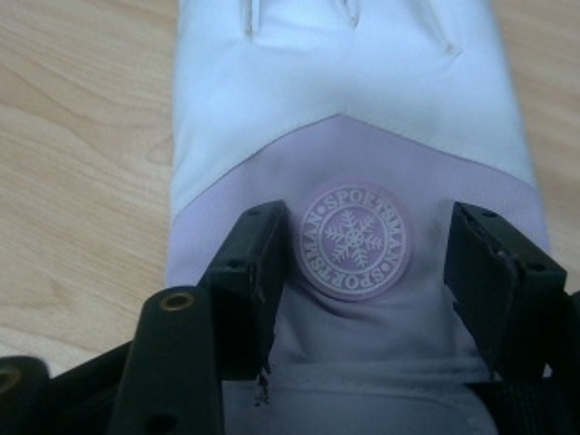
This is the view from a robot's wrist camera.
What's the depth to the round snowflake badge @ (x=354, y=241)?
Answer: Roughly 104 millimeters.
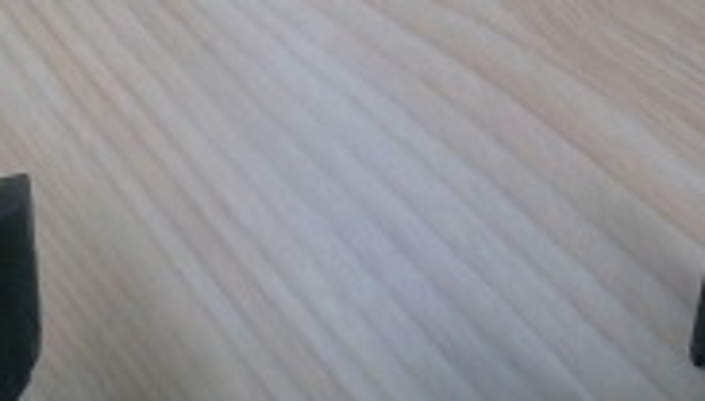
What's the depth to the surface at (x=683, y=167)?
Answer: Roughly 143 millimeters.
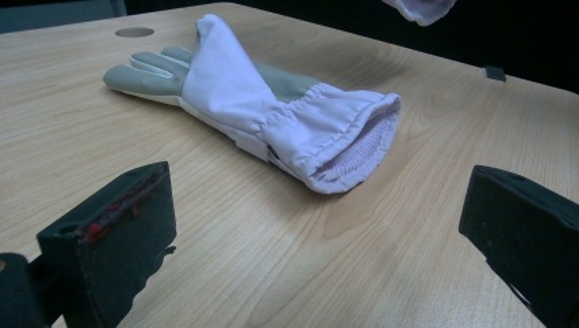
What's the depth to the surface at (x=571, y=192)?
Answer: Roughly 199 millimeters.
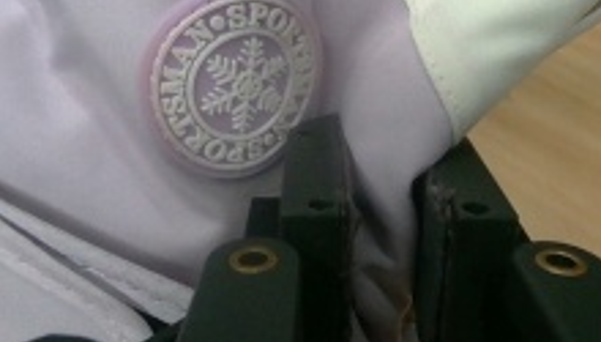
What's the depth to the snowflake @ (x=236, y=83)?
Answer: Roughly 93 millimeters.
